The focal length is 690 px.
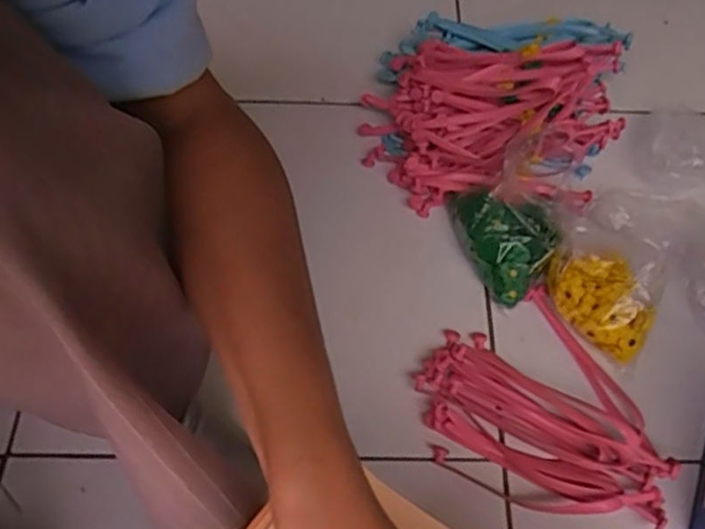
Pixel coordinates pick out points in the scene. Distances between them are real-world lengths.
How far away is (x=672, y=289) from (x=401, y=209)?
10.28 inches

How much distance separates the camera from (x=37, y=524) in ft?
1.731

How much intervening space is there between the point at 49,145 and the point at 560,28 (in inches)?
24.61

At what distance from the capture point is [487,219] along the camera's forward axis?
62.5 centimetres

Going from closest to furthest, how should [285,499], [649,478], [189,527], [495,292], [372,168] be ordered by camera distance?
[285,499] → [189,527] → [649,478] → [495,292] → [372,168]

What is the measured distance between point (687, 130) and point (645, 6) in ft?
1.221

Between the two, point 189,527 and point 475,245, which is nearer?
point 189,527

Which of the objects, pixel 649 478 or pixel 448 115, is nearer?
pixel 649 478

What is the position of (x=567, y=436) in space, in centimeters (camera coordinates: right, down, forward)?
(17.1, 13.7, 54.5)

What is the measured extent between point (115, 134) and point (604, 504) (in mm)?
444

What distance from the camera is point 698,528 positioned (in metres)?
0.508

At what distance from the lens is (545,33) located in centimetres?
71.8

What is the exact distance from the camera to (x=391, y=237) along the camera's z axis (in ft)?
2.235

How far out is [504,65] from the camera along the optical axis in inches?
26.41

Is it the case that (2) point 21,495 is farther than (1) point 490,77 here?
No

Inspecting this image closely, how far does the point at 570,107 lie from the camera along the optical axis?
642 millimetres

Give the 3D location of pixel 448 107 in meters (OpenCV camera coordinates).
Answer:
(0.096, -0.156, 0.684)

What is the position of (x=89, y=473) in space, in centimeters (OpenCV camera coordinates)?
(-20.6, 16.4, 54.8)

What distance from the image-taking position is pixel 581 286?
584 mm

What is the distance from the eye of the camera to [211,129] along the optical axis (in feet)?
0.982

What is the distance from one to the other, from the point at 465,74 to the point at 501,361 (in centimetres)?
28.9

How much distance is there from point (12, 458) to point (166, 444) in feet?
1.185

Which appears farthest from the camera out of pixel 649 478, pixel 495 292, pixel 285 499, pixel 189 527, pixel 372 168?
pixel 372 168
